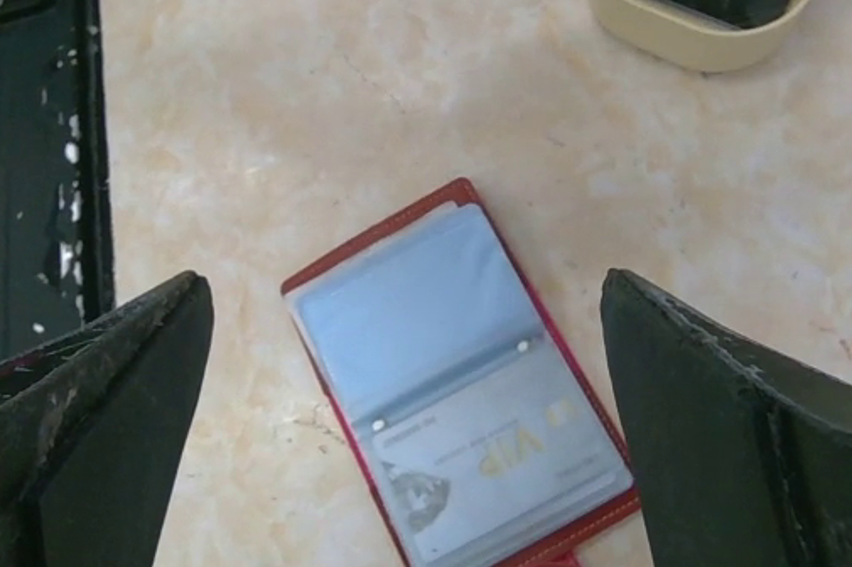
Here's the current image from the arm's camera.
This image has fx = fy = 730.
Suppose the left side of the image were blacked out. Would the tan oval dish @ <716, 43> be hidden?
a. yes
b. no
b. no
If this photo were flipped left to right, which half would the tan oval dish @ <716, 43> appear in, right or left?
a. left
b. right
a. left
